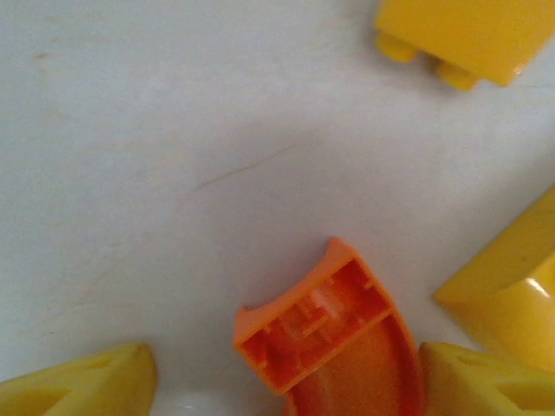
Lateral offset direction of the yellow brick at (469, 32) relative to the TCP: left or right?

Relative to the end effector, the yellow brick at (469, 32) falls on the right.

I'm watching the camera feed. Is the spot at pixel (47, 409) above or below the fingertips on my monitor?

In the camera image, the spot at pixel (47, 409) is below the fingertips.

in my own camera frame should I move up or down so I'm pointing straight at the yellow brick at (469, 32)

In the camera picture, the jaws need to travel toward the yellow brick at (469, 32) by going up.

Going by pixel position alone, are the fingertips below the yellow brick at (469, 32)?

Yes.

